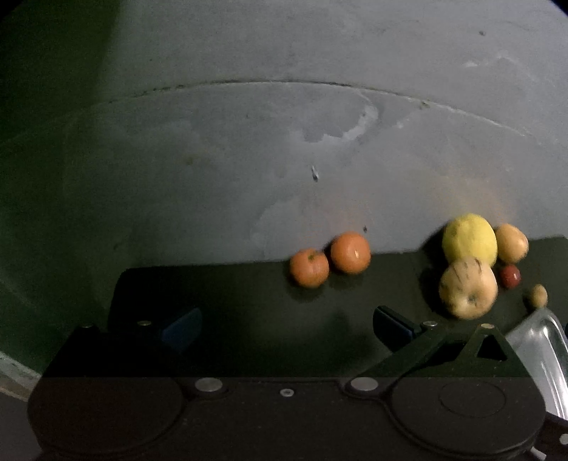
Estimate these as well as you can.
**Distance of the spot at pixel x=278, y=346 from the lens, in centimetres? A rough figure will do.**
Maybe 17 centimetres.

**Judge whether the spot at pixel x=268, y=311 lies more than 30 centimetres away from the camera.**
No.

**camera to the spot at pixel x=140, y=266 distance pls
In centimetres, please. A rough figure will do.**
It's 21 centimetres away.

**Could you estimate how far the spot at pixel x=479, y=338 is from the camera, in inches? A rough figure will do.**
Close to 3 inches.

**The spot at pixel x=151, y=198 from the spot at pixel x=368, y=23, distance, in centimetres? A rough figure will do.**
They're about 17 centimetres apart.

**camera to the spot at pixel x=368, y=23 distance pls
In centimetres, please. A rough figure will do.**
9 centimetres.

